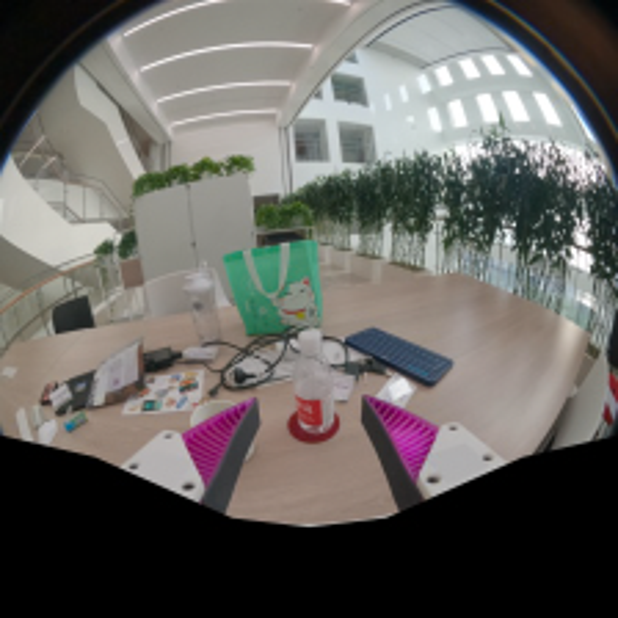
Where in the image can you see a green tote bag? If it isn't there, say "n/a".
(271, 280)
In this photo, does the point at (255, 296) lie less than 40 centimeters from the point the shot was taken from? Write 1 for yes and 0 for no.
0
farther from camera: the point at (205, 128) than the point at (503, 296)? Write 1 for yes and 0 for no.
1
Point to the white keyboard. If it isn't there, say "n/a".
n/a
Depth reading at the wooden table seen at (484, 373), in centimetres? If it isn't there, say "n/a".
42.7 centimeters
